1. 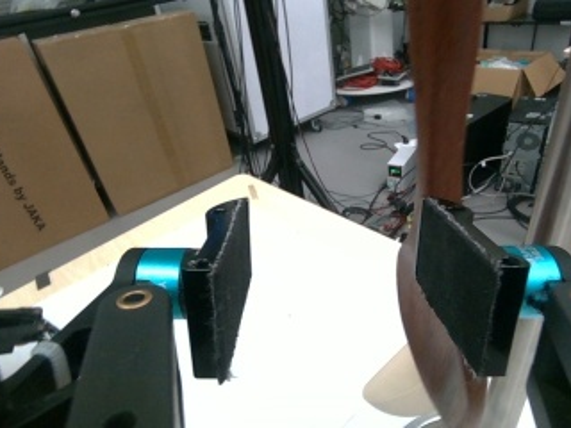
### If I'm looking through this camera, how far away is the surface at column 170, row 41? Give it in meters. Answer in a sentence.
In this image, the depth of the surface at column 170, row 41 is roughly 1.97 m.

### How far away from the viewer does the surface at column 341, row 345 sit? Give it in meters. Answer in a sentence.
By my estimate, the surface at column 341, row 345 is 0.45 m from the camera.

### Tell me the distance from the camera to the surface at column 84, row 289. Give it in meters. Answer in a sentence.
From the lens, the surface at column 84, row 289 is about 0.62 m away.

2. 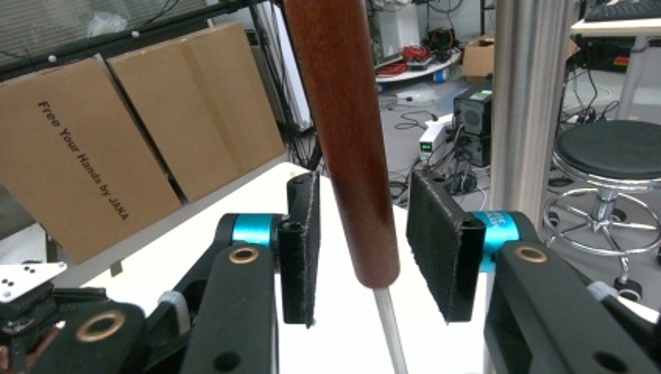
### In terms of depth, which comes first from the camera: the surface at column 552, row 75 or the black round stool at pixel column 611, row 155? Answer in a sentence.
Weighing the surface at column 552, row 75 against the black round stool at pixel column 611, row 155 for camera distance, the nearer is the surface at column 552, row 75.

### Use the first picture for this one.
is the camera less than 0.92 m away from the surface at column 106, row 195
no

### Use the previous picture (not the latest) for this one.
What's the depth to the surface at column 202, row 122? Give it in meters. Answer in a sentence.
The range from the camera to the surface at column 202, row 122 is 2.22 m.

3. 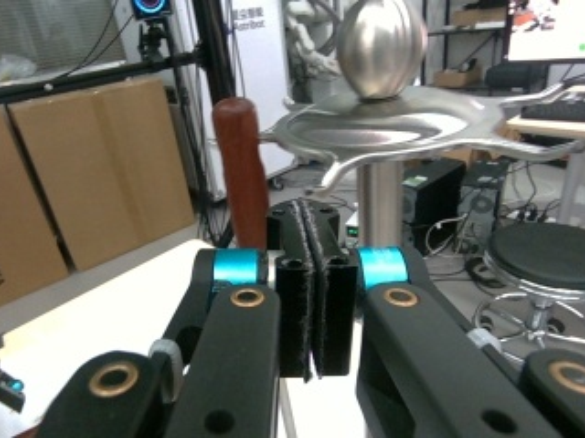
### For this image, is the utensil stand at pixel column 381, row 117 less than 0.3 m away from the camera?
yes

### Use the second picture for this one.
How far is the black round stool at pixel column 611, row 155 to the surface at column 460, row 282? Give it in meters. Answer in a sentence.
The black round stool at pixel column 611, row 155 and the surface at column 460, row 282 sit about 1.14 m from each other.

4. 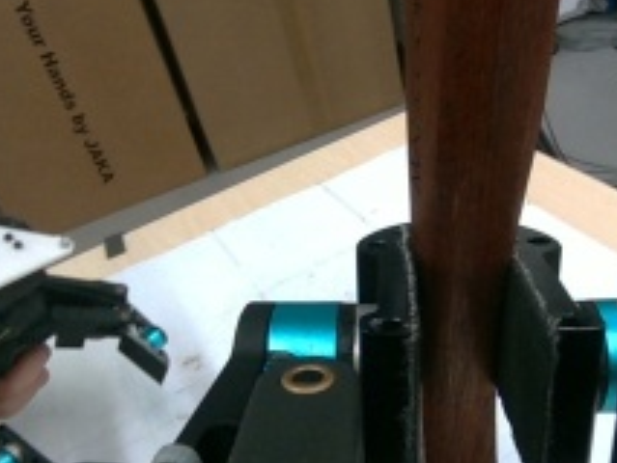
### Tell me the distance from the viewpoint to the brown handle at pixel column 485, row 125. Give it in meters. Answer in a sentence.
Seen from the camera, the brown handle at pixel column 485, row 125 lies at a depth of 0.08 m.

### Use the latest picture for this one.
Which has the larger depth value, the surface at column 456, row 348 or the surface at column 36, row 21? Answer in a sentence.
Between the surface at column 456, row 348 and the surface at column 36, row 21, the one lying at greater depth is the surface at column 36, row 21.

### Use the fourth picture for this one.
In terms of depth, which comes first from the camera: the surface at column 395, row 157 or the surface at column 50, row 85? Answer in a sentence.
For the surface at column 395, row 157 versus the surface at column 50, row 85, closer to the camera is the surface at column 395, row 157.

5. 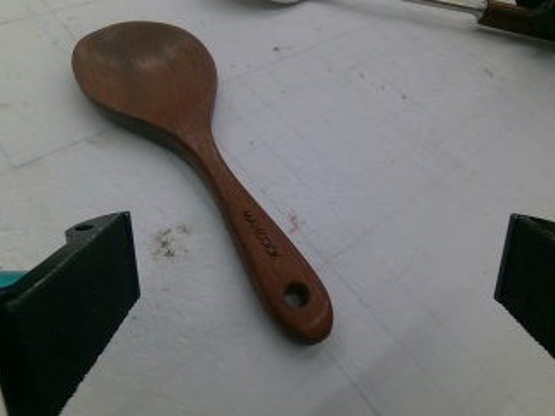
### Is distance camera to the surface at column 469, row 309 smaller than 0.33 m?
yes

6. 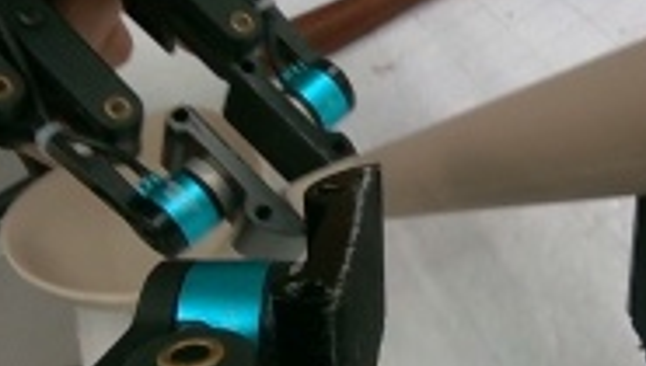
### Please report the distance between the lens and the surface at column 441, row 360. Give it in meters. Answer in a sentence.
The surface at column 441, row 360 has a depth from the camera of 0.21 m.

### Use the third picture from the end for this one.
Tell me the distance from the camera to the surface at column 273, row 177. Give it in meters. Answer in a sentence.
The surface at column 273, row 177 lies at roughly 0.77 m from the camera.

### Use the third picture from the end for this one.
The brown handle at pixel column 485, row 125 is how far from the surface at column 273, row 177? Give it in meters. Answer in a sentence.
Taking depth into account, the surface at column 273, row 177 and the brown handle at pixel column 485, row 125 are 0.70 m apart.

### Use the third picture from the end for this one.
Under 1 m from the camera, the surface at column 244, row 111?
no

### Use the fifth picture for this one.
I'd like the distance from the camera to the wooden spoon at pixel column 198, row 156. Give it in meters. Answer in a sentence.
From the lens, the wooden spoon at pixel column 198, row 156 is about 0.18 m away.

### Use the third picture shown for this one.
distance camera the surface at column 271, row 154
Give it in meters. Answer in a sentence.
Seen from the camera, the surface at column 271, row 154 lies at a depth of 2.81 m.

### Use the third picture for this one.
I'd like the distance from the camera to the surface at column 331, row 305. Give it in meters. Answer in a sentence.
The distance between the camera and the surface at column 331, row 305 comes out to 0.08 m.

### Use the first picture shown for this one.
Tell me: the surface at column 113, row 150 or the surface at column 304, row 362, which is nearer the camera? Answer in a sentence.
Of the surface at column 113, row 150 and the surface at column 304, row 362, the one in front from the camera's view is the surface at column 304, row 362.

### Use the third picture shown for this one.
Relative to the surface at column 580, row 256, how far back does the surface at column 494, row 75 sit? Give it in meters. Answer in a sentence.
Depth-wise, the surface at column 494, row 75 exceeds the surface at column 580, row 256 by 1.71 m.

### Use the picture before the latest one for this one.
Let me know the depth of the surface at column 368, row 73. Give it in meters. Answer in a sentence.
In camera coordinates, the surface at column 368, row 73 has a depth of 0.25 m.

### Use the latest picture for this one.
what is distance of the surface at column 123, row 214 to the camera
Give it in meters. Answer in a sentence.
The z-distance from the camera to the surface at column 123, row 214 is 0.17 m.

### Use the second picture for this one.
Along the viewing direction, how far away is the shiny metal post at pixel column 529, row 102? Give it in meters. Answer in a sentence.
Seen from the camera, the shiny metal post at pixel column 529, row 102 lies at a depth of 0.10 m.

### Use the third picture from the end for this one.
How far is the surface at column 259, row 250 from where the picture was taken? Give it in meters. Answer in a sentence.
The distance from the camera to the surface at column 259, row 250 is 0.63 m.

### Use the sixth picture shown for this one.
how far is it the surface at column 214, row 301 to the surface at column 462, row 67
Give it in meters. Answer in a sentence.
Measured in 3D, the distance from the surface at column 214, row 301 to the surface at column 462, row 67 is 0.22 m.

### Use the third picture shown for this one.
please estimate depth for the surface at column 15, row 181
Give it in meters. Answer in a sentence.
Along the camera's viewing axis, the surface at column 15, row 181 is 1.76 m out.

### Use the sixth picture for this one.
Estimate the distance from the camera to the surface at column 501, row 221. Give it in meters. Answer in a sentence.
The picture puts the surface at column 501, row 221 at a depth of 0.23 m.

